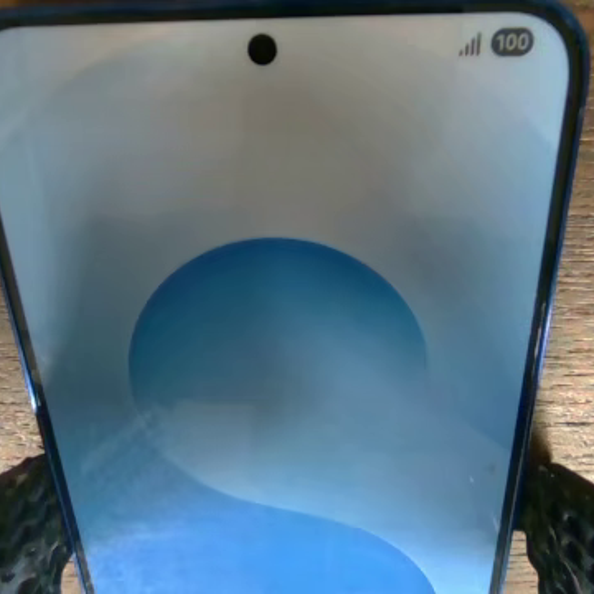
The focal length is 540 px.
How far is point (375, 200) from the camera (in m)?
0.071
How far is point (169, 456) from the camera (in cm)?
8.5
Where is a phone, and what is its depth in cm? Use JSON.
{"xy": [273, 174], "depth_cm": 7.0}
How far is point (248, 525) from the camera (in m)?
0.090
